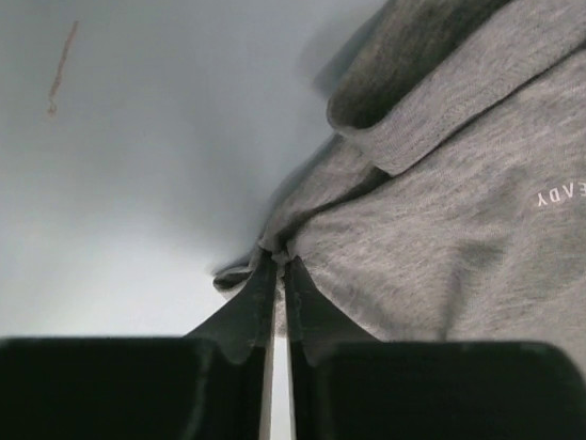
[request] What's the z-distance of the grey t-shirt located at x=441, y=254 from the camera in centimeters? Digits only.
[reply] 16.8
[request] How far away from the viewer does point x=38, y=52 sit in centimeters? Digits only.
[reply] 9.0
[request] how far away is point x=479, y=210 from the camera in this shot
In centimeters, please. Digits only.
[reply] 15.2
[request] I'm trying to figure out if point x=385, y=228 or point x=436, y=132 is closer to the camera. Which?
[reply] point x=436, y=132
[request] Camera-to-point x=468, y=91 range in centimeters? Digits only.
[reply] 11.4
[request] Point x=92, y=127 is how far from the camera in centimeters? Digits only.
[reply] 10.5
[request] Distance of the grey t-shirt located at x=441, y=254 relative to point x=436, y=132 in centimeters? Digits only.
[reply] 6.2
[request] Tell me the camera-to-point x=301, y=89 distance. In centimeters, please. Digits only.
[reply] 10.6
